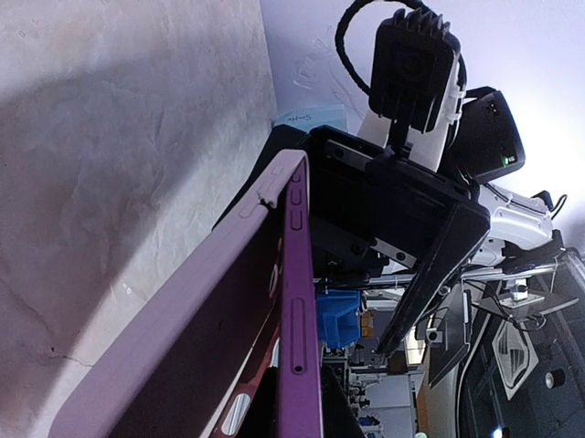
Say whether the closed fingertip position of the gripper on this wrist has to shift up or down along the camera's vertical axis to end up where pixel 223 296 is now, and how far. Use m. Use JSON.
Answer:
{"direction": "up", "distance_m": 0.032}

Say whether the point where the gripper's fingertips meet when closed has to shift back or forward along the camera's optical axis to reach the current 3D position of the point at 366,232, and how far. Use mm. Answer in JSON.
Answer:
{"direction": "forward", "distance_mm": 94}

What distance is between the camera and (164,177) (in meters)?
0.187

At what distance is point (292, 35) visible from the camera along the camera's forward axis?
512 mm

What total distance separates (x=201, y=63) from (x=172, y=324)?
0.240 meters

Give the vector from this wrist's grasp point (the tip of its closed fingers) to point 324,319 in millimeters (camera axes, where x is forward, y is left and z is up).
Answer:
(671, -76, -195)

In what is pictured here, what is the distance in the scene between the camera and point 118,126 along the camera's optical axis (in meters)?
0.143

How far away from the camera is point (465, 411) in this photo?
11.955 feet

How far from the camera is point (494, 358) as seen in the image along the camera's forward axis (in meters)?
3.614

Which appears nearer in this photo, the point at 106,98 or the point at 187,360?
the point at 187,360

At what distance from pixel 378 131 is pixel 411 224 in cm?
5.5

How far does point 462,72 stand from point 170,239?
18.8cm

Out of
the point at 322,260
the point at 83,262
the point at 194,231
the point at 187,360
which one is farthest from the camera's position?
the point at 322,260

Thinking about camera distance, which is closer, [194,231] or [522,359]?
[194,231]

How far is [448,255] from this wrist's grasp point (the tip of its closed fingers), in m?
0.084

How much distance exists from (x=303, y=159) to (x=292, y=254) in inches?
2.12

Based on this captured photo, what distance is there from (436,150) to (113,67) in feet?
0.583

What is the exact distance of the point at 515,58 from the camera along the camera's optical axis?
459mm

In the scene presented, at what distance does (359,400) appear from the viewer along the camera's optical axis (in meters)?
3.304

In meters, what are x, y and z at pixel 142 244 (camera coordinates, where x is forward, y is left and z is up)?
(0.162, 0.082, -0.013)

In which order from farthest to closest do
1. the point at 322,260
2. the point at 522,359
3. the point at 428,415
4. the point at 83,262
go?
the point at 428,415, the point at 522,359, the point at 322,260, the point at 83,262

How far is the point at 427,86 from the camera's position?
4.73 inches

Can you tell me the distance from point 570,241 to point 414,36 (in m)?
0.898

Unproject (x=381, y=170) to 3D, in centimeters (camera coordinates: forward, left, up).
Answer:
(16.2, -4.6, 2.6)

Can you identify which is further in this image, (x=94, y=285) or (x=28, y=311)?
(x=94, y=285)

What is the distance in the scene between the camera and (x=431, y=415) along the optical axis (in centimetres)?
405.7

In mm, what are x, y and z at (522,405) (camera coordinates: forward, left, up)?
(2653, -2669, -2173)
